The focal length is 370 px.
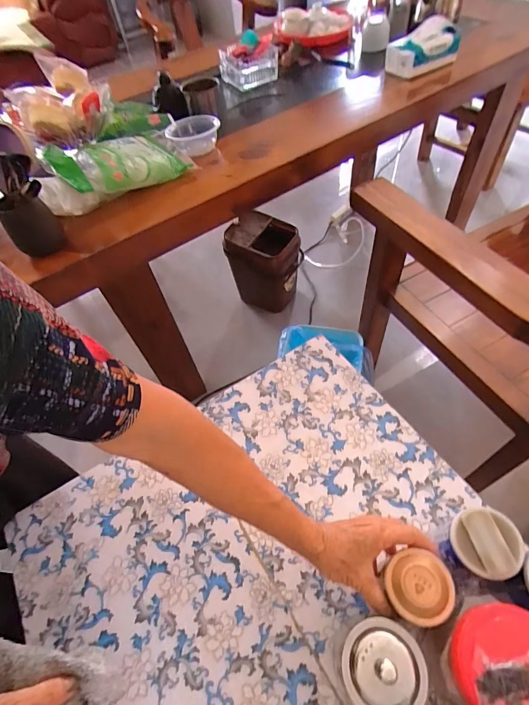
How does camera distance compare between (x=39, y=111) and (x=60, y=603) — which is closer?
(x=60, y=603)

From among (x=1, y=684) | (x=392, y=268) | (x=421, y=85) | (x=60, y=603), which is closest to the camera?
(x=1, y=684)

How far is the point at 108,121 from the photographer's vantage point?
0.828 meters

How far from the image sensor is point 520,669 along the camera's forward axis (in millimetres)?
293

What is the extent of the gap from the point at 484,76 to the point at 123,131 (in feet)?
3.119

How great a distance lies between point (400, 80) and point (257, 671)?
1231mm

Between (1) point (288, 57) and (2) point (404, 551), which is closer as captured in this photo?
(2) point (404, 551)

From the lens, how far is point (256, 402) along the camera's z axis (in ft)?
2.026

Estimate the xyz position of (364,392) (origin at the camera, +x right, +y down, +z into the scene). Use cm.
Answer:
(16.7, 6.8, 61.2)

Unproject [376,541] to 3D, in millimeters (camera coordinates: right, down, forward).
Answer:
(112, 190, 368)

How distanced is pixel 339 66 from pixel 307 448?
3.560 feet

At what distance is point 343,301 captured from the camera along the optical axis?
1501mm

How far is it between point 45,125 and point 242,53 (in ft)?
1.940

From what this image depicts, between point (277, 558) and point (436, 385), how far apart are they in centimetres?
106.2

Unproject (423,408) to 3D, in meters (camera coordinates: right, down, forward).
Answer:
(0.528, 0.185, 1.218)

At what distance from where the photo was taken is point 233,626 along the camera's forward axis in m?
0.448

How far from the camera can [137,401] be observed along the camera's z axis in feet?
0.922

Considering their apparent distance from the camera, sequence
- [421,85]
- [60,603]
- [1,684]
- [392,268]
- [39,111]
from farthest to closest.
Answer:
[421,85]
[392,268]
[39,111]
[60,603]
[1,684]

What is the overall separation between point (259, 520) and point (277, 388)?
29.9cm

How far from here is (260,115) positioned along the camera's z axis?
0.892 meters

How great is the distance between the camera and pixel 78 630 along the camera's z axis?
1.501ft

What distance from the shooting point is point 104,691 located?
33.5 centimetres

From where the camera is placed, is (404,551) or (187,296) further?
(187,296)
